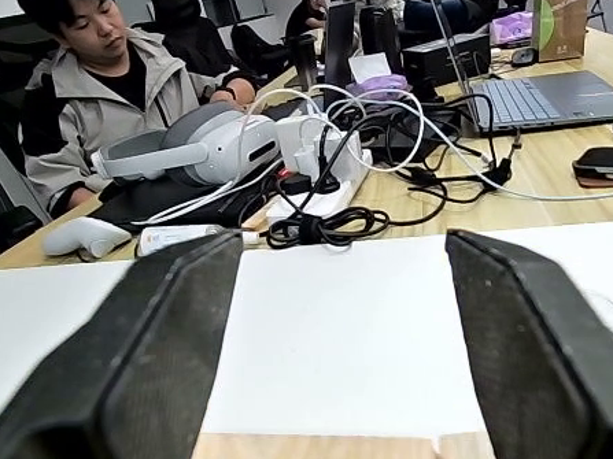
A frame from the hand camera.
How far off is the point at [41, 274] from the point at [129, 107]?
A: 0.29 m
B: 0.59 m
C: 1.24 m
B
Please determine whether the point at [508, 62] is closer to the camera than the point at [505, 139].
A: No
B: Yes
A
Estimate depth: the point at [395, 254].
A: 0.42 m
B: 0.79 m
A
